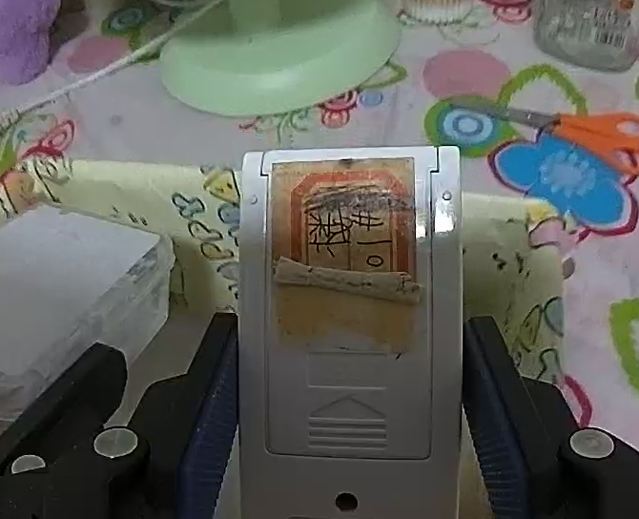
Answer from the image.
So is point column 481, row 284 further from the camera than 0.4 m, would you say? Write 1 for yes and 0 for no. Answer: 0
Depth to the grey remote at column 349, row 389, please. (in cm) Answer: 10.8 cm
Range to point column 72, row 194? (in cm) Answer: 20.9 cm
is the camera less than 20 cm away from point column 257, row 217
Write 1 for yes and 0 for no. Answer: 1
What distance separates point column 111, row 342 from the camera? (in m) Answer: 0.151 m
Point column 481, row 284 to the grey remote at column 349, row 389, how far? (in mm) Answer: 100 mm
